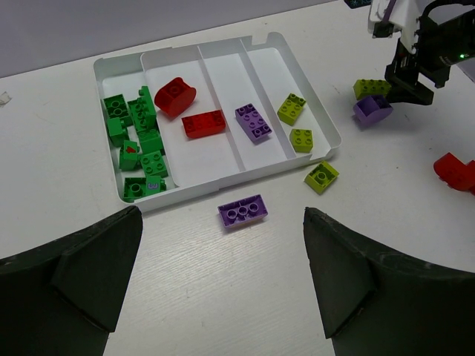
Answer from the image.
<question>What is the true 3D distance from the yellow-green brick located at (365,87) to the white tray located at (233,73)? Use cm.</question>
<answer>23.9 cm.</answer>
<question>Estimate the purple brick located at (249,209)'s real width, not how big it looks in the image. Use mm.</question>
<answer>33 mm.</answer>
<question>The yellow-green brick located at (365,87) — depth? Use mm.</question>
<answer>518 mm.</answer>
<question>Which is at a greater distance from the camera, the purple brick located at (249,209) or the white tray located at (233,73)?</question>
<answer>The white tray.</answer>
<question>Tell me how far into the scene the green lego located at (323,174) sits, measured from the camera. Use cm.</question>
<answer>43.8 cm.</answer>
